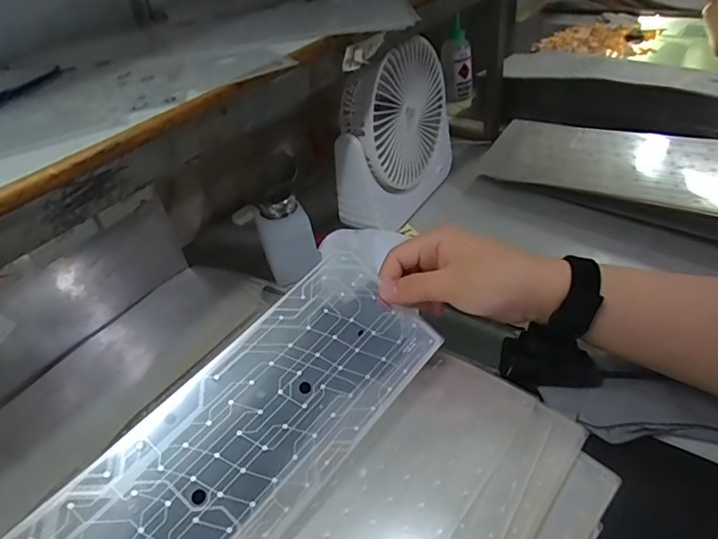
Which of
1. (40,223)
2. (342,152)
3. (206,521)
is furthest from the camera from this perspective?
(342,152)

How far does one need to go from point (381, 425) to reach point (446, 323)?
0.131m

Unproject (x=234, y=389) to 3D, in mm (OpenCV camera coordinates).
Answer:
(-85, 82, 334)

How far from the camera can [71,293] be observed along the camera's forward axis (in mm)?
444

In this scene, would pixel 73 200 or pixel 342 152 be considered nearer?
pixel 73 200

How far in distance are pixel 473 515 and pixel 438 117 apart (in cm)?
47.2

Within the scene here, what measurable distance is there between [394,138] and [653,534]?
1.370 ft

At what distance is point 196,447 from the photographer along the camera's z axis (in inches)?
12.29

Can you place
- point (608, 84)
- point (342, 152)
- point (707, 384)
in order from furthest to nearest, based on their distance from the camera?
point (608, 84), point (342, 152), point (707, 384)

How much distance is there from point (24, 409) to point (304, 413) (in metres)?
0.287

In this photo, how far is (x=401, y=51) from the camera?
0.518 meters

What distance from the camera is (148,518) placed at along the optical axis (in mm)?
287

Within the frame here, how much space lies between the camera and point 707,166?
1.863 ft

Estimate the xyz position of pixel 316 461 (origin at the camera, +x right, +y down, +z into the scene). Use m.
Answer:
(-0.029, 0.128, 0.325)

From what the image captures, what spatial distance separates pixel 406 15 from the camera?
0.391m

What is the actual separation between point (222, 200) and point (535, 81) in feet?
1.709

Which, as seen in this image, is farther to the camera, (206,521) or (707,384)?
(707,384)

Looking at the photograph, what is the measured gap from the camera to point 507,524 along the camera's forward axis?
1.011 ft

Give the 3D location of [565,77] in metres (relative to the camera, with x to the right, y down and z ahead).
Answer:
(0.315, -0.292, 0.743)

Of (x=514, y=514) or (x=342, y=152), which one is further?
(x=342, y=152)

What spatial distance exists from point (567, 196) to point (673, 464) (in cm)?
33.9

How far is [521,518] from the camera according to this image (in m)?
0.311

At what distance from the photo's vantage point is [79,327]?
18.07 inches
